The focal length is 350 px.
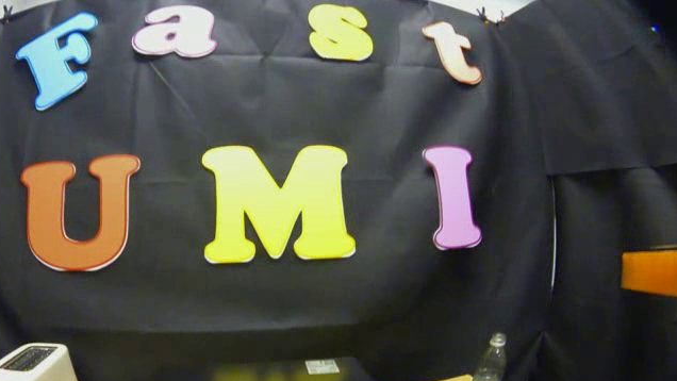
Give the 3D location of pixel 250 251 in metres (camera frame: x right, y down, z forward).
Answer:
(-0.181, 0.143, 0.675)

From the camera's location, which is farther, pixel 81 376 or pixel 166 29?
pixel 166 29

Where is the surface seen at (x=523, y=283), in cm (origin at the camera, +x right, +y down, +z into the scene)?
(55.2, 25.4, 84.4)

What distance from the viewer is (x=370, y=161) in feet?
2.678

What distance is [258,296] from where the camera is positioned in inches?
25.41

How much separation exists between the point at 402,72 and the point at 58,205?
0.931m

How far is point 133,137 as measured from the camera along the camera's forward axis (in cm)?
66.2

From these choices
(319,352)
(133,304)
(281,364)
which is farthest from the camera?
(319,352)

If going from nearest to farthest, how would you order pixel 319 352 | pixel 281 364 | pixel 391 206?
pixel 281 364
pixel 319 352
pixel 391 206

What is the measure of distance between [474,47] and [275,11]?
0.634 metres

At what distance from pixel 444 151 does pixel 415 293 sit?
1.323 feet

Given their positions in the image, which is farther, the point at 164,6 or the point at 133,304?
the point at 164,6

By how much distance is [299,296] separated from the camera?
674mm

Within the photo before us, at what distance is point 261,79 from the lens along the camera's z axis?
2.595 ft

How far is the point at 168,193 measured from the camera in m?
0.651

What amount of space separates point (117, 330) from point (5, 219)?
403 mm

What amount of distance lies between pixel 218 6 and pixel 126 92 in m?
0.395

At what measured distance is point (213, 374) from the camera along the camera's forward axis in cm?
37.5

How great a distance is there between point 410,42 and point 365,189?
21.51 inches

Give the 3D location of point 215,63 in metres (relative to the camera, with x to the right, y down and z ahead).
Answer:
(-0.274, -0.373, 0.758)

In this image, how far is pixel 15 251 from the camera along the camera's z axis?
0.478 m

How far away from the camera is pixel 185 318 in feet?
1.911

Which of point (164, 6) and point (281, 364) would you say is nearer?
point (281, 364)
